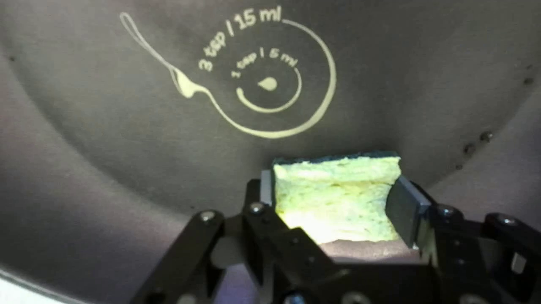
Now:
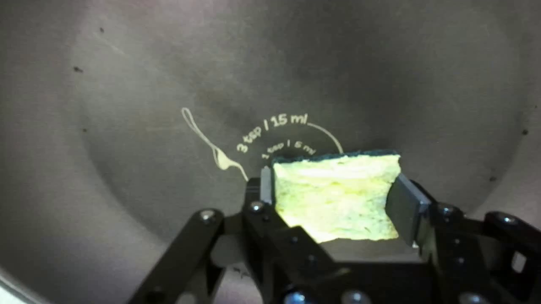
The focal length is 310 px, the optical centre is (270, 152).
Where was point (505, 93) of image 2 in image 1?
out of view
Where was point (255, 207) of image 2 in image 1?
on the gripper
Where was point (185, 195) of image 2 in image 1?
[150, 136]
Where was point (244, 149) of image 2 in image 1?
[208, 67]
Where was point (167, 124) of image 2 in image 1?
[107, 40]
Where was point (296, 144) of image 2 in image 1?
[272, 53]
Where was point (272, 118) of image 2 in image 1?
[236, 17]
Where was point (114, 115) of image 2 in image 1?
[40, 33]
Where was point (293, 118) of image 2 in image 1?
[263, 14]
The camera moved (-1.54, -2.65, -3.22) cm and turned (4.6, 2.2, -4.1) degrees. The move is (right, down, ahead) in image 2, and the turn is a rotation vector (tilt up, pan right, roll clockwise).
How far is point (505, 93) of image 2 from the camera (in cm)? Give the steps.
Same point in image 1: out of view, so can't triangulate
Estimated depth ≈ 13.9 cm
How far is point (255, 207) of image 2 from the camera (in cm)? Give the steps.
Same point in image 1: it moves with the camera, so can't triangulate
Estimated depth ≈ 12.2 cm
